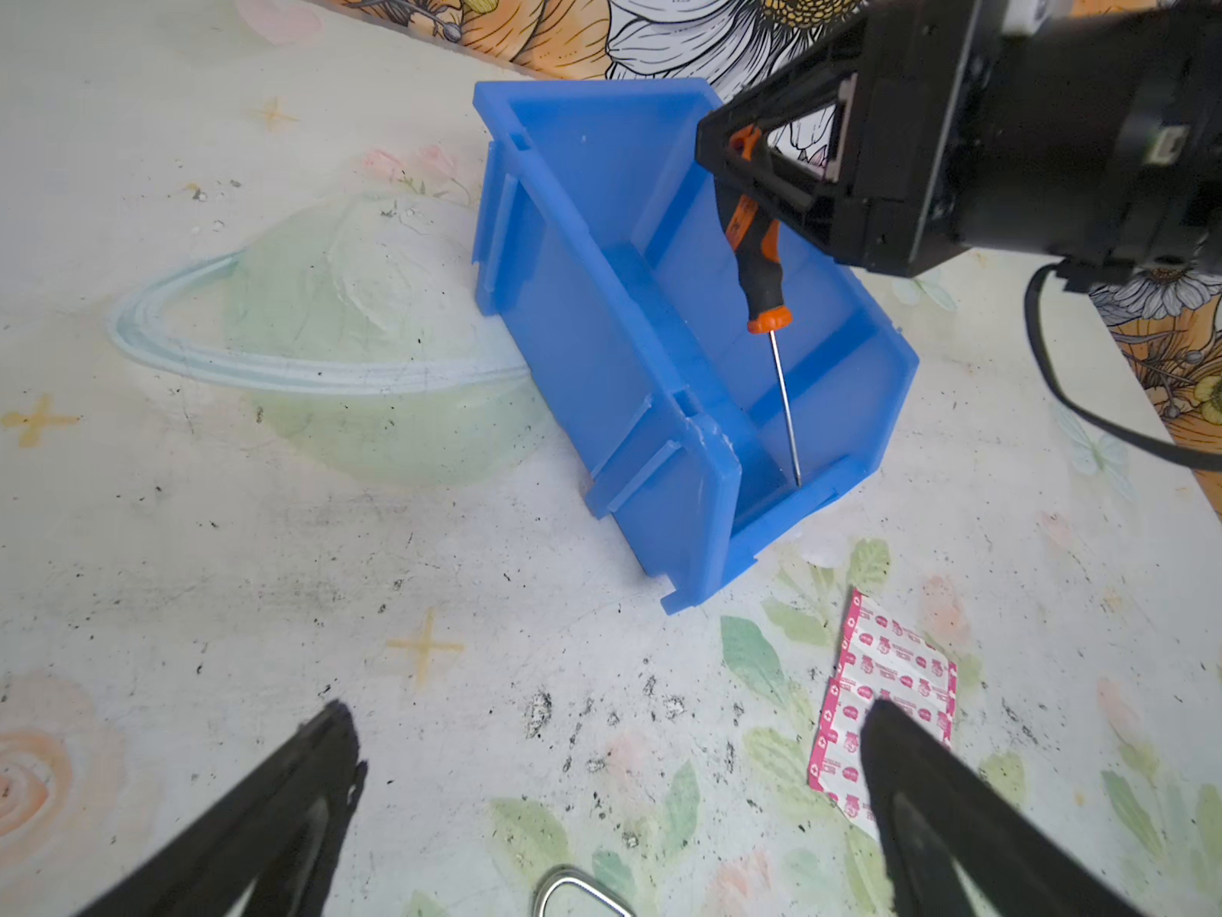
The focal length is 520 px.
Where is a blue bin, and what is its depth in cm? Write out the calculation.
Pixel: (596, 333)
Endpoints: (488, 83), (814, 512)
Apparent size = √((814 − 488)² + (512 − 83)²) = 539 px
True size ≈ 25.6 cm
Depth = focal length × true size / apparent size = 520 × 25.6 / 539 = 24.7 cm
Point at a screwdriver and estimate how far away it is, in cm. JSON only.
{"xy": [758, 271], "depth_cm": 22.1}
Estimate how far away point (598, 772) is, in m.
0.237
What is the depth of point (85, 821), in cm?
17.5
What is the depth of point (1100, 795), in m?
0.332
